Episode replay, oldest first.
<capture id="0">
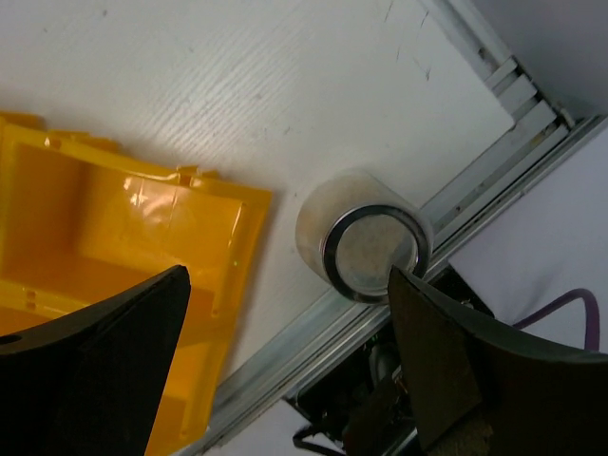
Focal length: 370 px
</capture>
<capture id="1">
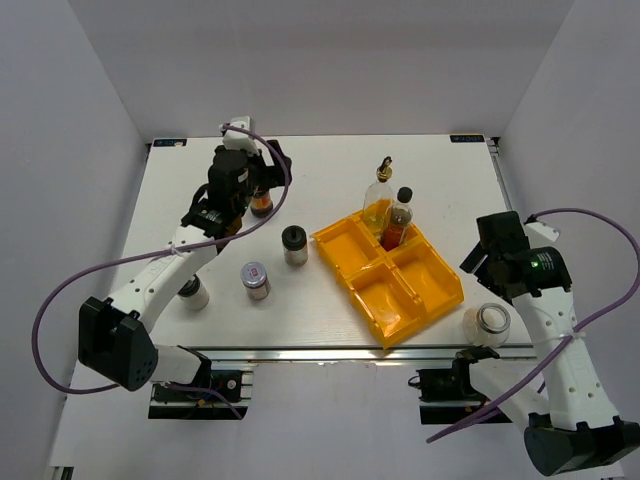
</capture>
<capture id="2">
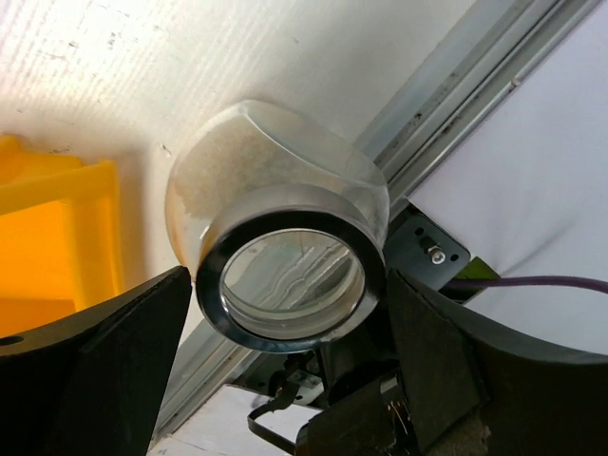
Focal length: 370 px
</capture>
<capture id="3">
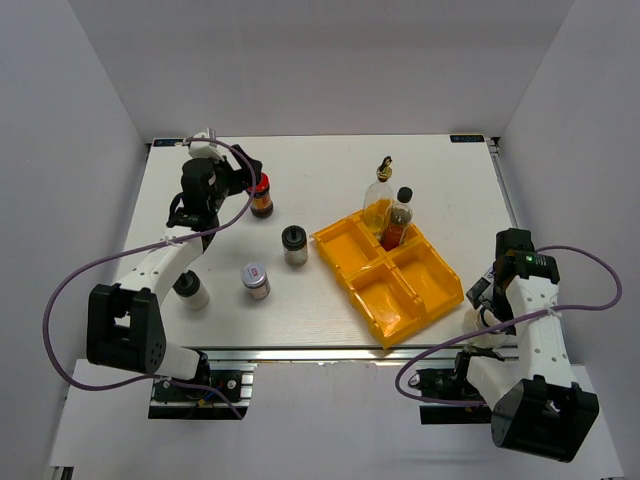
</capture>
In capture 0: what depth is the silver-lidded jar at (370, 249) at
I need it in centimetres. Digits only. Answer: 23.8
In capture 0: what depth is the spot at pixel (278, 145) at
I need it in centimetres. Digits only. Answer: 32.0
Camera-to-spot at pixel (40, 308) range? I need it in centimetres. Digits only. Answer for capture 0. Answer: 27.1
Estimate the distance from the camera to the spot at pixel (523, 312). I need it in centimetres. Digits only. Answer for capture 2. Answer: 32.1
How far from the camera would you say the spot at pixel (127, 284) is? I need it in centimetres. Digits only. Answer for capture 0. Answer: 31.5
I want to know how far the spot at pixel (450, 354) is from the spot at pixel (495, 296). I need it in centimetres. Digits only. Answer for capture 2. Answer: 25.9
